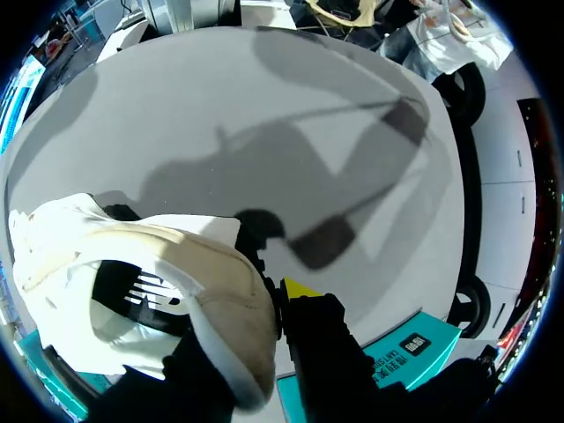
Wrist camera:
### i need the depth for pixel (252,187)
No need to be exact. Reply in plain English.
The range from the camera to pixel (252,187) is 210 mm.

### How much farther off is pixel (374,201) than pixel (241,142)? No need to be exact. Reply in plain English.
Subtracting the depth of pixel (241,142) from that of pixel (374,201) gives 46 mm.

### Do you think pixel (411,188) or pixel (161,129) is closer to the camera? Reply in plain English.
In this photo, of pixel (411,188) and pixel (161,129), the one closer to the camera is pixel (161,129).

